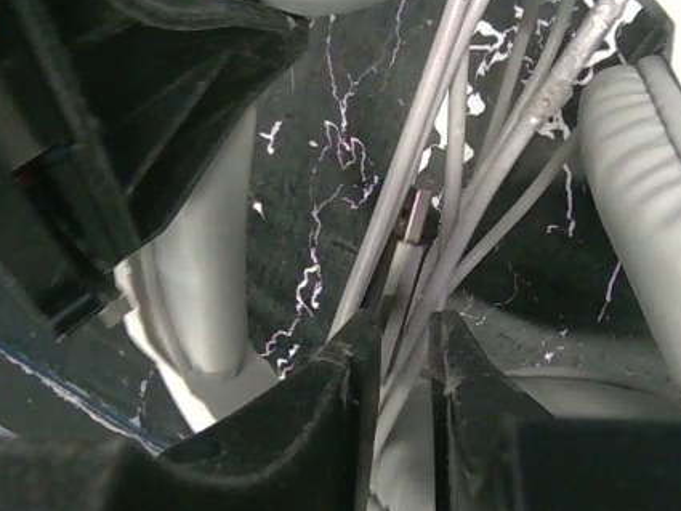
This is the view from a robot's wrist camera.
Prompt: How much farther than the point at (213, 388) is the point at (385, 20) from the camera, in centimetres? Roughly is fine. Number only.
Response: 7

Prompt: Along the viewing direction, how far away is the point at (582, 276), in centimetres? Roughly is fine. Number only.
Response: 27

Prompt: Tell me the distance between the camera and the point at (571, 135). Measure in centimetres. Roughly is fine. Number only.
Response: 26

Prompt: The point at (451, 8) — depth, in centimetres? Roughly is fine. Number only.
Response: 14

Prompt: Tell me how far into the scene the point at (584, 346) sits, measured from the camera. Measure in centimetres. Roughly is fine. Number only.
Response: 28

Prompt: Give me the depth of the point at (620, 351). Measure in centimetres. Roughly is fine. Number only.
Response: 28

